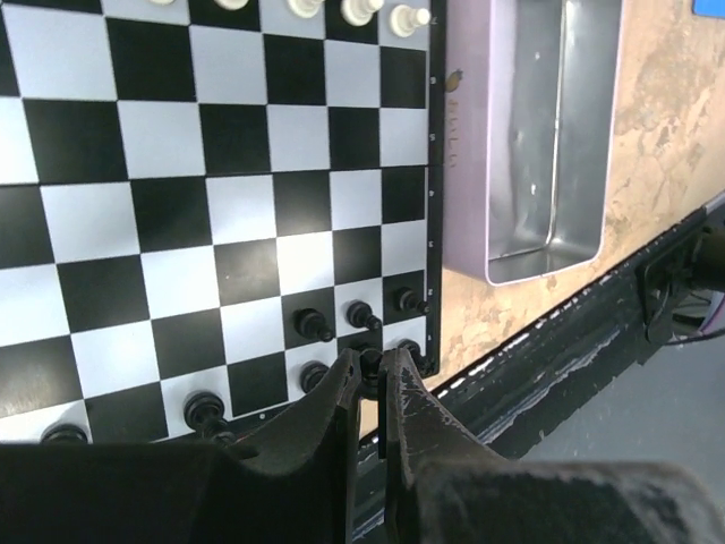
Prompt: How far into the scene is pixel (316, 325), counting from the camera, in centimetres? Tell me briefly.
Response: Pixel (316, 325) sits about 27.0 cm away.

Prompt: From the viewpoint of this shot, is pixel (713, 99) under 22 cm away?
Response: No

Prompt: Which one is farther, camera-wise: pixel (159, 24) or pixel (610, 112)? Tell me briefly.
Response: Pixel (610, 112) is more distant.

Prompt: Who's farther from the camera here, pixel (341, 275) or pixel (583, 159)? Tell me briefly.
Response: Pixel (583, 159), I'd say.

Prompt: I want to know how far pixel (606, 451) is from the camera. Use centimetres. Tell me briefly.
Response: I'd say 48.6 cm.

